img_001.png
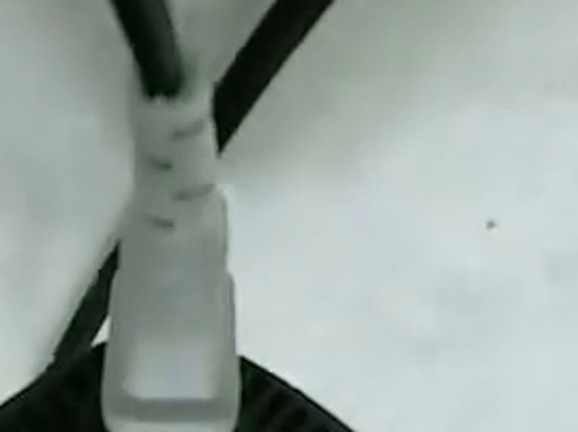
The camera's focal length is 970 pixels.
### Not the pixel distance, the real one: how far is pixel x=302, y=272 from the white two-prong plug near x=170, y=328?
3.5 cm

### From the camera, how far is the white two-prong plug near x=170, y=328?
11.1 cm

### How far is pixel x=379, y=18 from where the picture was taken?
11.7 cm

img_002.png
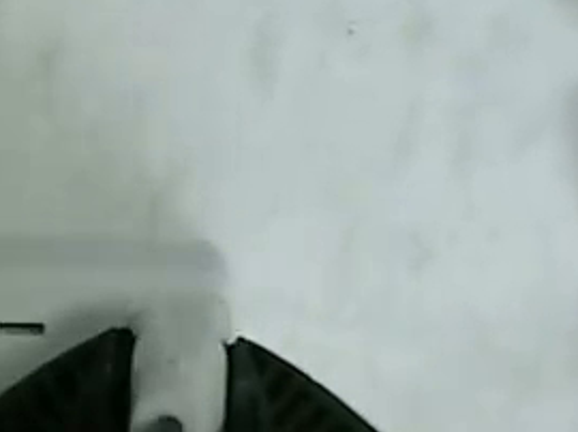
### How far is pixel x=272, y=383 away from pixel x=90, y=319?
3.4 cm

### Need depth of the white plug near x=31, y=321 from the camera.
14.5 cm

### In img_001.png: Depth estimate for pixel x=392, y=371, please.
15.2 cm

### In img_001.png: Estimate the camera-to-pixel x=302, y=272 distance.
14.3 cm

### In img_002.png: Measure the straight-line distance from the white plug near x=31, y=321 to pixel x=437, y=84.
7.8 cm

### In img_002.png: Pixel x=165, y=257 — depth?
15.4 cm

